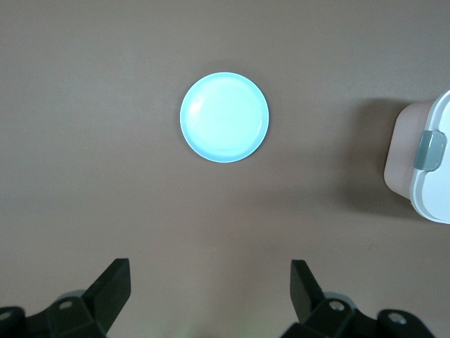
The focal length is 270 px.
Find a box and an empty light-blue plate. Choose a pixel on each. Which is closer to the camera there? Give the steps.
Box: at (430, 176), depth ≈ 45.1 cm
Empty light-blue plate: at (224, 117), depth ≈ 58.3 cm
Comparison: 45.1 < 58.3
Answer: box
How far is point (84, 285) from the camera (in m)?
0.66
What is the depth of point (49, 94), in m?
0.58
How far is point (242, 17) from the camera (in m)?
0.55
